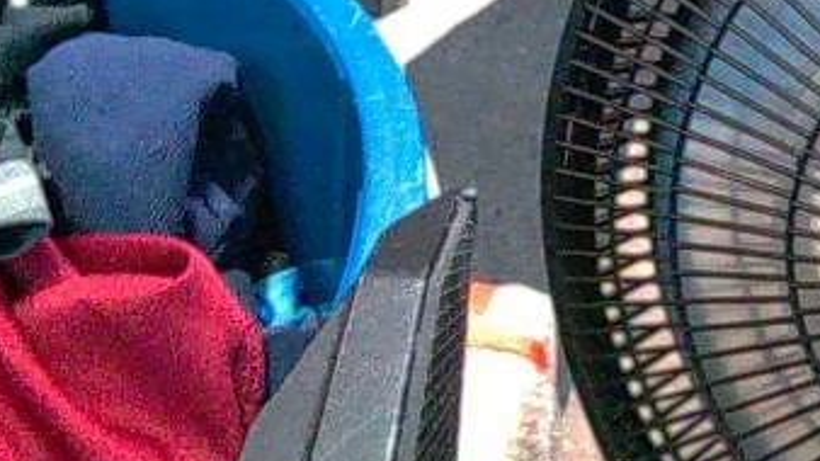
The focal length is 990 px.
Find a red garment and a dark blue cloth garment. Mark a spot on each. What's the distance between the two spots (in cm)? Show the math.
Red garment: at (25, 442), depth ≈ 20.2 cm
Dark blue cloth garment: at (144, 137), depth ≈ 24.8 cm
Gap in the image plane ≈ 6.1 cm
Depth gap = 24.8 − 20.2 = 4.6 cm
Distance = √(gap in the image plane² + depth gap²) = √(6.1² + 4.6²) = 7.6 cm
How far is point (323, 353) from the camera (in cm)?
8.2
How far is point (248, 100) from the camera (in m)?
0.287
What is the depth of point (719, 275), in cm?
30.8
